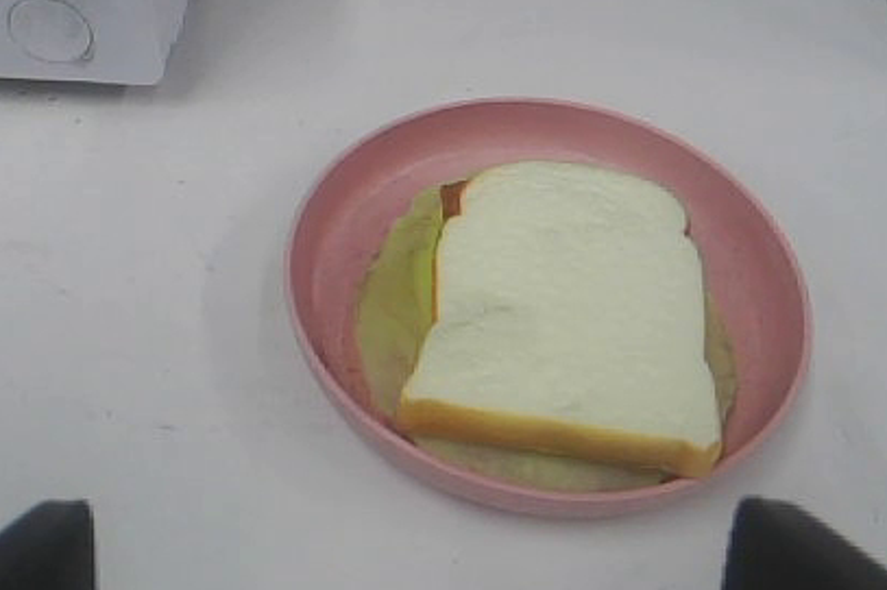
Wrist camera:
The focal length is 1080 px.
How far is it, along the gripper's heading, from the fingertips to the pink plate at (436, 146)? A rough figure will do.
The fingertips would draw even with the pink plate at (436, 146) after a forward move of 15 in.

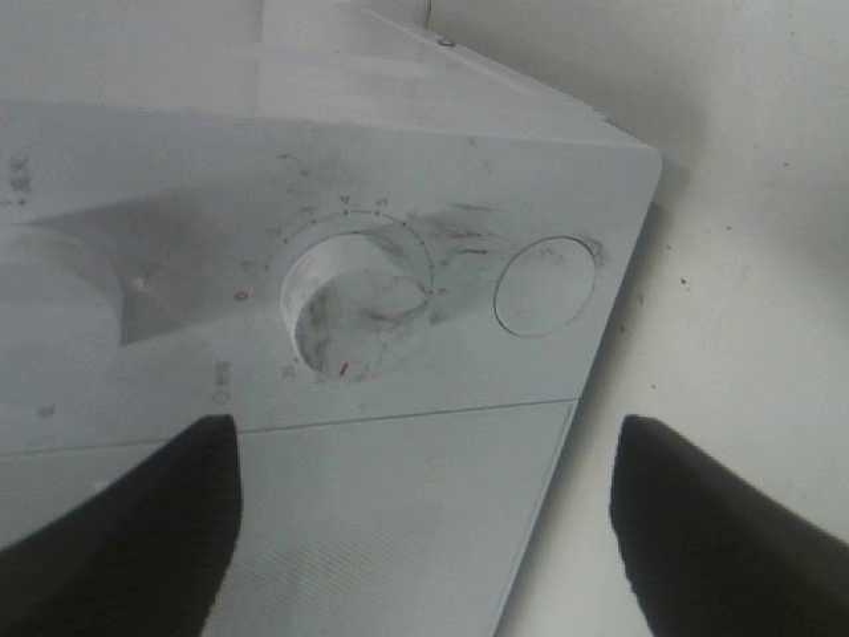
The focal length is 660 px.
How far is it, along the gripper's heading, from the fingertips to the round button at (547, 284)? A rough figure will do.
The fingertips would draw even with the round button at (547, 284) after a forward move of 4 in.

